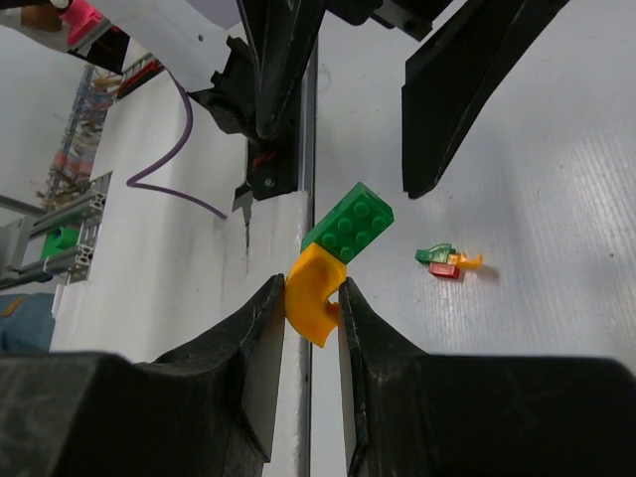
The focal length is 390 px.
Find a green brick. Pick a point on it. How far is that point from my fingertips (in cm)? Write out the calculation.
Where the fingertips would meet: pixel (312, 285), depth: about 14.9 cm
Green brick: pixel (361, 216), depth: about 12.8 cm
Ahead = object depth - fingertip depth = 12.8 - 14.9 = -2.1 cm
Right of the fingertips: about 1.7 cm
Down from the fingertips: about -2.5 cm
Total distance = sqrt(ahead^2 + right^2 + down^2) = sqrt((-2.1)^2 + 1.7^2 + (-2.5)^2) = 3.7 cm
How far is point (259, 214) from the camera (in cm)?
52.7
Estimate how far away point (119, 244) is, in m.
0.716
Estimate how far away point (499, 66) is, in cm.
13.4
